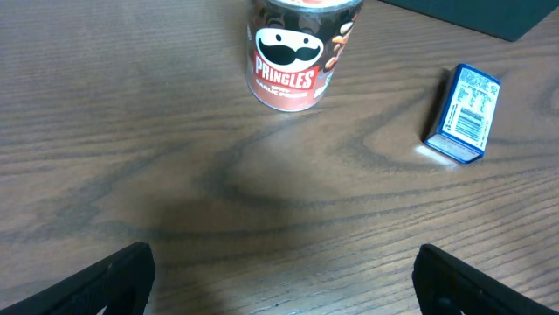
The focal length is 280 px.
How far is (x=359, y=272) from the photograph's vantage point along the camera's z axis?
18.9cm

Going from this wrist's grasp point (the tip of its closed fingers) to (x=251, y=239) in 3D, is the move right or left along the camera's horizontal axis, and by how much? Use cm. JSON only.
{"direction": "left", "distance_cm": 1.9}

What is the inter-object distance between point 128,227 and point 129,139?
6.3 cm

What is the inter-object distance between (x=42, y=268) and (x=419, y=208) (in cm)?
25.2

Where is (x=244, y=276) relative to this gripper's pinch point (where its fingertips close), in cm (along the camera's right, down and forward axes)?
(-2.3, 4.3, 8.5)

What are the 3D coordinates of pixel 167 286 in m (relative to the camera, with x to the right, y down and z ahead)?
(-0.071, 0.080, 0.174)

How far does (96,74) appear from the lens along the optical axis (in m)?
0.22

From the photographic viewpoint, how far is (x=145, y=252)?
9.2 cm

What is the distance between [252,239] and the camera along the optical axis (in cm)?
18.9

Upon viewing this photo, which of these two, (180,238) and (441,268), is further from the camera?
(180,238)

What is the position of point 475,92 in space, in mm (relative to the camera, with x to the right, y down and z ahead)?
(156, -52, 226)

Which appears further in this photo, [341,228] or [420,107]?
[420,107]

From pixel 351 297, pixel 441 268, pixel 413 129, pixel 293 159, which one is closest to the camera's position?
pixel 441 268

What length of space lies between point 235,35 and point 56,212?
0.19 meters

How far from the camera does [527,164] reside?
0.23m

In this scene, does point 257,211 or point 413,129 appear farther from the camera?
point 413,129

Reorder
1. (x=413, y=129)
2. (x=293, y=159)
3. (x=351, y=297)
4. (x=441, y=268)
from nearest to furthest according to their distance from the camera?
(x=441, y=268) < (x=351, y=297) < (x=293, y=159) < (x=413, y=129)

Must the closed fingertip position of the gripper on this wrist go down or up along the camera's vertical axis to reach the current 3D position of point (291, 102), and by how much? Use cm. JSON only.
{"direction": "up", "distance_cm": 7.4}

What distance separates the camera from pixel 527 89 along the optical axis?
0.26 metres

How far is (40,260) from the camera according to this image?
6.72 inches

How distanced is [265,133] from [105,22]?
168 mm

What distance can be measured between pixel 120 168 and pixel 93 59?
0.10 metres

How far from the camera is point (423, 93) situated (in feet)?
0.82

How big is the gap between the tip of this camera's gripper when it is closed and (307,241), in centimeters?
10.2

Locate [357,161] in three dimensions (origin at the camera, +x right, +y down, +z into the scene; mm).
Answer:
(58, 3, 218)

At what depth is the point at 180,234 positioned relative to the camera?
0.18 metres

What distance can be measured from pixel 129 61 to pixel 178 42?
0.04 metres
